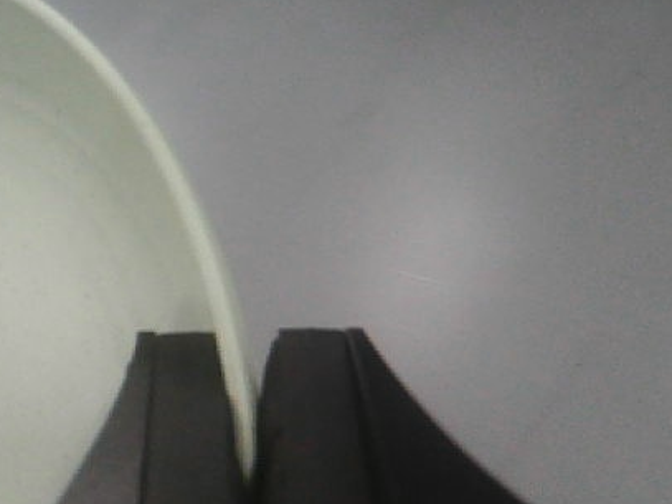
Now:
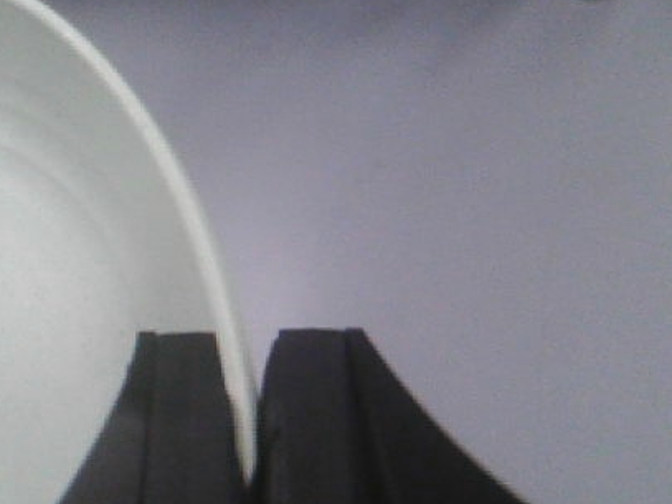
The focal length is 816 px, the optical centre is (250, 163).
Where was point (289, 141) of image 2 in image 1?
[534, 47]
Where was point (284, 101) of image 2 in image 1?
[535, 10]
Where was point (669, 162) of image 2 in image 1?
out of view
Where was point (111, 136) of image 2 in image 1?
moved
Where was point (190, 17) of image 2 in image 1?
out of view
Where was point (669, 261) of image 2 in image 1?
out of view
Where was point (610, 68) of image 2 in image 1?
out of view
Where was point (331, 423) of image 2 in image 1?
on the gripper
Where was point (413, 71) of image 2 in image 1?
out of view
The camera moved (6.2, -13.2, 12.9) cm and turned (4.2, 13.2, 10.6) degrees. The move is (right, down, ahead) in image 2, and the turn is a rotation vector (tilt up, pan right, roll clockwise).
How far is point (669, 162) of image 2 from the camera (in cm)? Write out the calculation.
In image 1: out of view, so can't triangulate
Depth by eye ≈ 135.3 cm
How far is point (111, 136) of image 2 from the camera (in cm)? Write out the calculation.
In image 1: it moved, so can't triangulate
Depth by eye ≈ 14.5 cm
